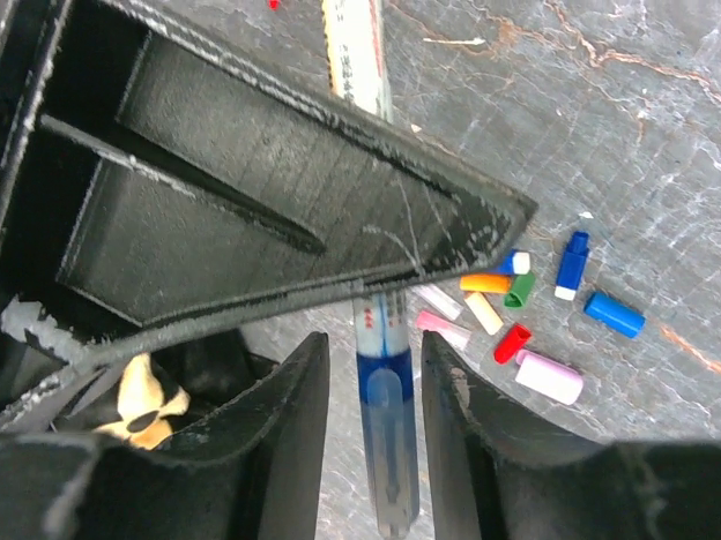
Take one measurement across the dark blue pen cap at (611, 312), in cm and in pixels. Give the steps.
Real span ~ 3.3 cm
Endpoints: (588, 300), (641, 329)
Span in pixels = sqrt((641 - 588)**2 + (329 - 300)**2) = 60 px
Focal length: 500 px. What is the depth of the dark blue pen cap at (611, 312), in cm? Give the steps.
Depth = focal length * real span / span in pixels = 500 * 3.3 / 60 = 27.5 cm
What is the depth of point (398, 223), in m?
0.089
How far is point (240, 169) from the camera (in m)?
0.090
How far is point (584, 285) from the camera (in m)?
0.297
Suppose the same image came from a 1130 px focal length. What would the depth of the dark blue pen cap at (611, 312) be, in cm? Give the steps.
Depth = focal length * real span / span in pixels = 1130 * 3.3 / 60 = 62.1 cm
